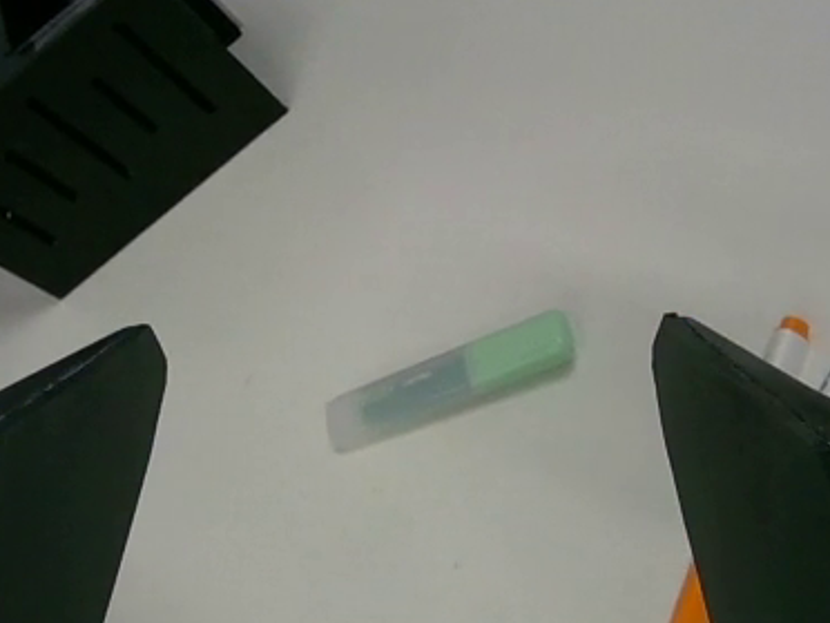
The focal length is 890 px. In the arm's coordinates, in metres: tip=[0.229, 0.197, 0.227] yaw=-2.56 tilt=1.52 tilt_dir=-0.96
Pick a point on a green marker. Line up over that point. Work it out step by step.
Green marker: pixel (480, 371)
Spot straight below the gripper: (705, 605)
Error right in the picture ≈ -0.071 m
Error up in the picture ≈ 0.096 m
Picture right, in the arm's axes = (cos(yaw), sin(yaw)) = (cos(-2.56), sin(-2.56)) = (-0.836, -0.549)
Picture up, in the arm's axes = (-sin(yaw), cos(yaw)) = (0.549, -0.836)
Move = error right × picture right + error up × picture up = -0.071 × (-0.836, -0.549) + 0.096 × (0.549, -0.836) = (0.112, -0.041) m
Goal = tip + move = (0.229, 0.197) + (0.112, -0.041) = (0.341, 0.156) m
Distance to move = √(0.112² + (-0.041)²) = 0.119 m
Lined up to begin with (within 0.02 m)? 0.119 ≥ 0.02, so no
